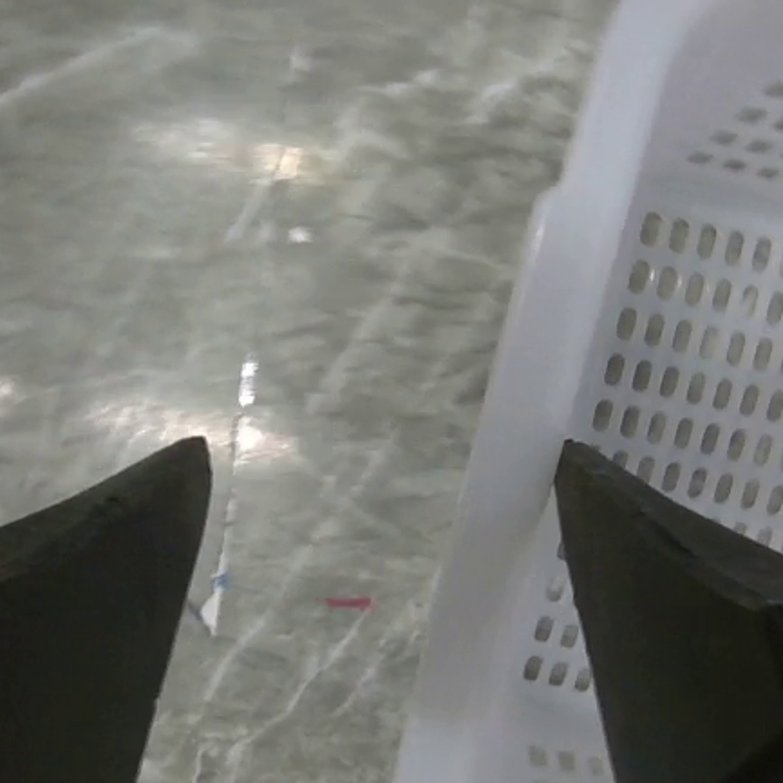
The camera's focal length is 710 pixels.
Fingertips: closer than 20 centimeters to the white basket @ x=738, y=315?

yes

